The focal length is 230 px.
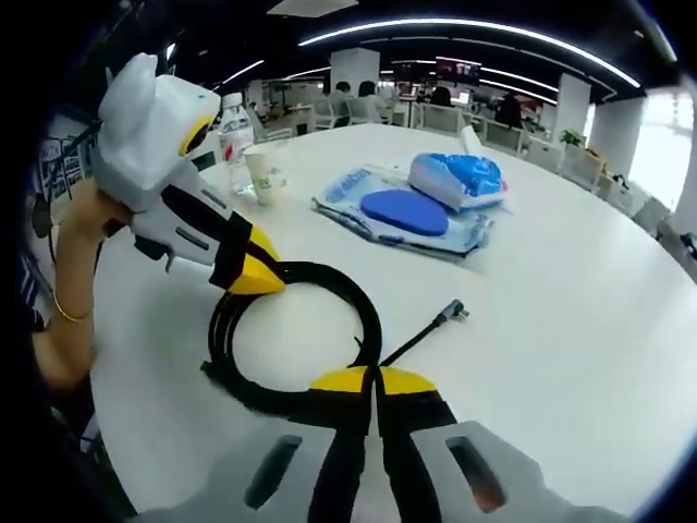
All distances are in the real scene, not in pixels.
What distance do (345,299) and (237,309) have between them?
9.3cm

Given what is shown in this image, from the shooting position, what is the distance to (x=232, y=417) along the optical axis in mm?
106

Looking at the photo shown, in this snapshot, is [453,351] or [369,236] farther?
[369,236]

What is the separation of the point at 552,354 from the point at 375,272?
17.8 centimetres

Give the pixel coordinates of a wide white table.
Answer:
[566,327]

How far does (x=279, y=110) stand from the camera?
4.144 metres

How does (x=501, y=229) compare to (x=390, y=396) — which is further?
(x=501, y=229)

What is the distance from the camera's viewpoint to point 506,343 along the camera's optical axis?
0.496 feet

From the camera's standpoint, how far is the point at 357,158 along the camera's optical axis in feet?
1.580

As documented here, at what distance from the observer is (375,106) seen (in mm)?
2775

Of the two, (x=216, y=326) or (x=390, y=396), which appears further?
(x=216, y=326)

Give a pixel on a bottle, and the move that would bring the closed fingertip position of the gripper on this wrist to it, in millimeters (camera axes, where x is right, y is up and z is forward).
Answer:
(231, 125), offset (-231, 283, 143)

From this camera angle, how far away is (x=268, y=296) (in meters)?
0.184

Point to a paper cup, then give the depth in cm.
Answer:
(261, 174), 27.2 cm

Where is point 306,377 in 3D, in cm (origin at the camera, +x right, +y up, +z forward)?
(-4.0, -7.1, 13.5)

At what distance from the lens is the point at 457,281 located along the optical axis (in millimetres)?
202

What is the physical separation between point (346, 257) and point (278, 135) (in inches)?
92.89

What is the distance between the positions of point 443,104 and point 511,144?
3.005 ft

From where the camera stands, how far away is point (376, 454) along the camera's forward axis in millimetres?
99

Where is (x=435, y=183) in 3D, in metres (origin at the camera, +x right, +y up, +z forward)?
(0.087, 0.110, 0.279)

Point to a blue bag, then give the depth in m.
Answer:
(457, 181), 0.257 m
